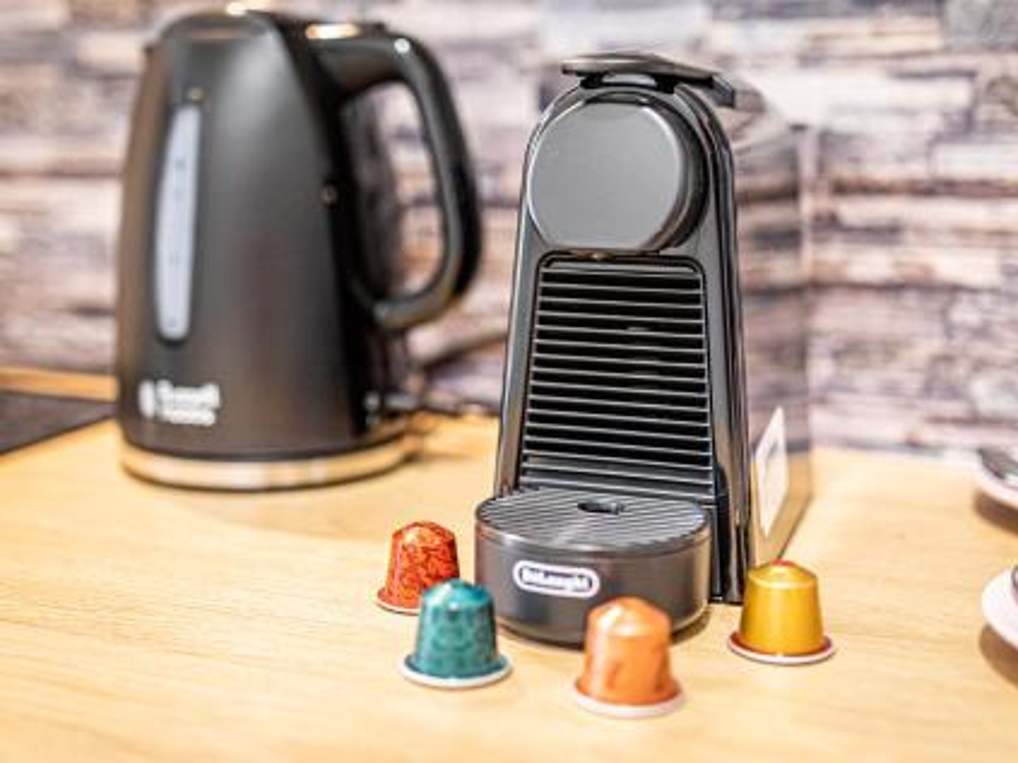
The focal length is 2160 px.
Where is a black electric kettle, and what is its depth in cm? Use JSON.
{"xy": [277, 251], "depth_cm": 93.8}
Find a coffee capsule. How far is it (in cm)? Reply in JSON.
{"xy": [626, 660], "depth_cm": 71.0}
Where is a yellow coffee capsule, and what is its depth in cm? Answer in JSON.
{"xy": [780, 617], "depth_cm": 75.4}
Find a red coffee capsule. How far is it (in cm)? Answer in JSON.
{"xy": [417, 564], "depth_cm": 80.0}
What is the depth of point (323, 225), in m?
0.945
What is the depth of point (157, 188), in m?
0.954
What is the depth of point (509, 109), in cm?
109.8
